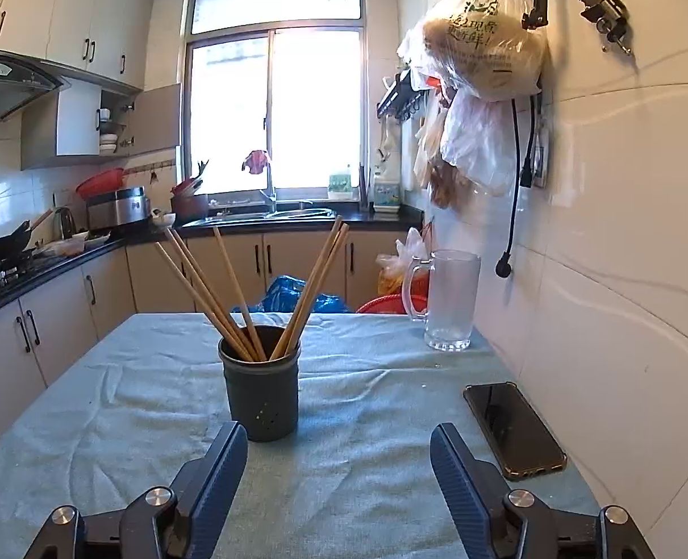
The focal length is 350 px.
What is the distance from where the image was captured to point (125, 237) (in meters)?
1.52

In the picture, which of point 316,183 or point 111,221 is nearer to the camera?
point 111,221

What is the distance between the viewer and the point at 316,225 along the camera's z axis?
5.086 feet

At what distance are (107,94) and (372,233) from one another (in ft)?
6.09

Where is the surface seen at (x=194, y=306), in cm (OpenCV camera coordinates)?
(-74.3, 11.7, 162.6)

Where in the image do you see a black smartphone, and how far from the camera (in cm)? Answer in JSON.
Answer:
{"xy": [515, 430], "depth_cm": 33.8}

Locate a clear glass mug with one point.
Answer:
(450, 299)

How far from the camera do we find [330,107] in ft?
6.56

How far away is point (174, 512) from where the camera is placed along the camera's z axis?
6.0 cm

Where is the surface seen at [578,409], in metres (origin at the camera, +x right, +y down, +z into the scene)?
(0.393, 0.197, 0.454)

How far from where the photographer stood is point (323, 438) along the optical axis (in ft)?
1.13

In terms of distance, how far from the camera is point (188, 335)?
1.900 feet

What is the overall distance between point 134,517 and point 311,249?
5.031 ft

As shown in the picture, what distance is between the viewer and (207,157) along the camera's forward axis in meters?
2.04

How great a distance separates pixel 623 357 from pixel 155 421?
62.7 cm

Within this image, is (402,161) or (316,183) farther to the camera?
(316,183)

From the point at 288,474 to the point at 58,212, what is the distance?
1993 mm

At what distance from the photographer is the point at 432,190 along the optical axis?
112.7 centimetres

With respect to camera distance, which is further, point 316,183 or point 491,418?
point 316,183
